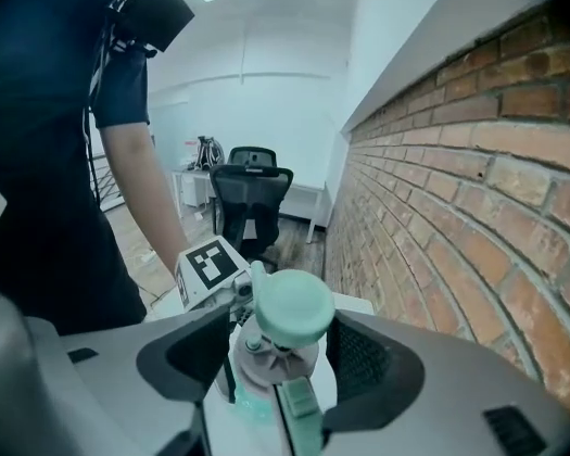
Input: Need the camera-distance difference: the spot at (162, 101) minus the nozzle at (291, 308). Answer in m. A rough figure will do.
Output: 2.1 meters.
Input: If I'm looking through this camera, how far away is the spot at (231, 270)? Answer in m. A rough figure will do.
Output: 0.2 meters.
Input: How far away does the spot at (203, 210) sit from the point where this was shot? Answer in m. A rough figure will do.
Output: 2.5 meters.
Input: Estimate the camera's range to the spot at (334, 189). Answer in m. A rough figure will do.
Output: 2.1 meters.
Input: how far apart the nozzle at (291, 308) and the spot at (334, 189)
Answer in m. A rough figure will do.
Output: 2.2 meters.
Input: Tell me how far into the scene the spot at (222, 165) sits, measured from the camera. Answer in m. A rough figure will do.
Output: 0.8 meters.
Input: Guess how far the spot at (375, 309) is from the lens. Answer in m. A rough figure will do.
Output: 0.4 meters.
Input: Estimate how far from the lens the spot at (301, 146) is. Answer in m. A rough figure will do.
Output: 2.0 meters.
